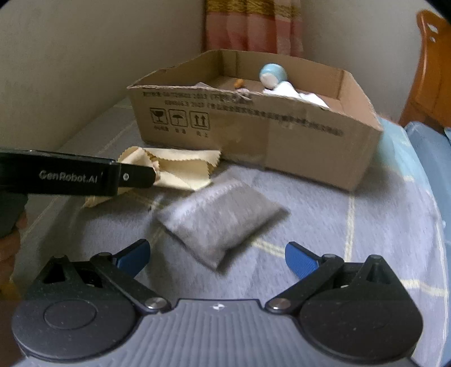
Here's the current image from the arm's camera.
Which horizontal direction in the frame leads the grey cloth at pixel (390, 218) to the grey fabric pouch?
=> left
The light blue plush toy is staying where it is; to get the cardboard box at pixel (290, 135) there, must it go farther from the camera or closer to it?
=> farther
the move from the grey cloth at pixel (390, 218) to the light blue plush toy at pixel (273, 74) in camera left/right, up/down, forward/back? Measure in cm.
=> left 8.8, up 22.1 and forward 13.6
Moving the cardboard box at pixel (290, 135) toward the grey fabric pouch: up or down, as seen in the picture?
=> down
Would carrying the light blue plush toy to the grey fabric pouch move it farther from the camera or closer to the camera?
=> closer
which direction does the grey fabric pouch need to be dragged to reach the cardboard box at pixel (290, 135), right or left?
=> right
Is the grey fabric pouch narrow enough for a 12 cm grip?
=> yes
